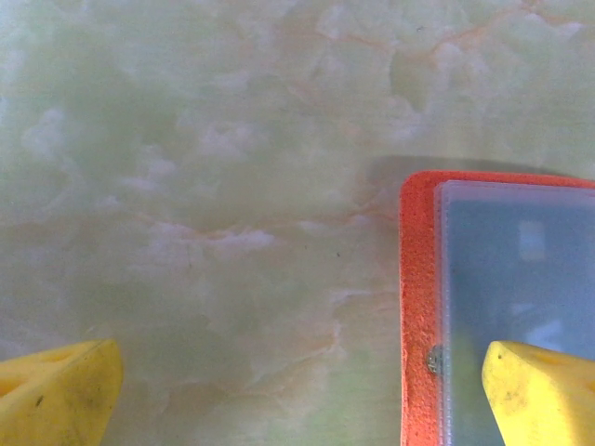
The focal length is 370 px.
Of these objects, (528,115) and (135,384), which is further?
(528,115)

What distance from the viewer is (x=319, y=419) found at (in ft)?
0.347

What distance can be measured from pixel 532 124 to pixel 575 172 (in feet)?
0.072

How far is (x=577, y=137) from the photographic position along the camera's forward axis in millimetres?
125

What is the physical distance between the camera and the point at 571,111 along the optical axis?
0.126m

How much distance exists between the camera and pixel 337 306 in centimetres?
10.9

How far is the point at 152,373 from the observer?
0.101m

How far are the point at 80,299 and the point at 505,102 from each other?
14.7cm

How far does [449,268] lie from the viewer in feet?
0.355

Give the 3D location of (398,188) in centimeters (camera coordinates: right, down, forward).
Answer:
(3.2, -1.1, 11.5)

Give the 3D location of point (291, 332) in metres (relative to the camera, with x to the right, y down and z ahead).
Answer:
(-0.002, 0.032, 0.107)

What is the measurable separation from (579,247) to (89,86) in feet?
0.505

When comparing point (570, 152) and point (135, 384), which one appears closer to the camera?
point (135, 384)

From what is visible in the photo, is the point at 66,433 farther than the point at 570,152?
No

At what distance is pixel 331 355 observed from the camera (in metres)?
0.108

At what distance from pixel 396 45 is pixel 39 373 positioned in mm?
131

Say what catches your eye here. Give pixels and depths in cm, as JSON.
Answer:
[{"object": "card holder", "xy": [418, 307], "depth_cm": 10.9}]

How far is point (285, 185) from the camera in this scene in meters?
0.111
